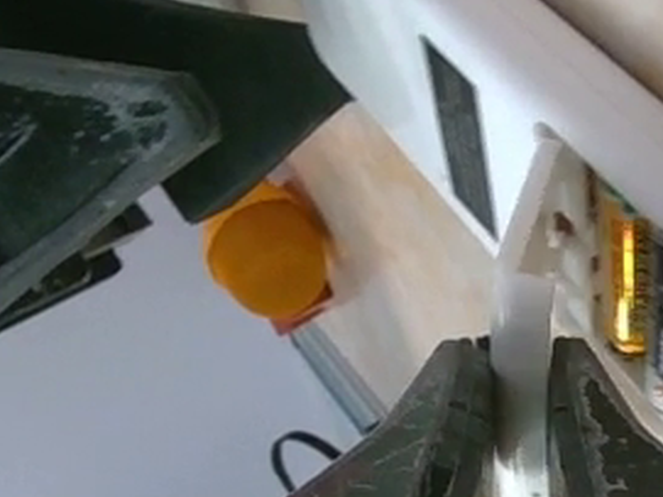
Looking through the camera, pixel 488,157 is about 17.1 cm away.
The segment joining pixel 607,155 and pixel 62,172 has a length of 11.8 cm.
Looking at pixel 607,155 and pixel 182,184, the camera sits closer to pixel 607,155.
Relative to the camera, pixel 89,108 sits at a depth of 21.1 cm.
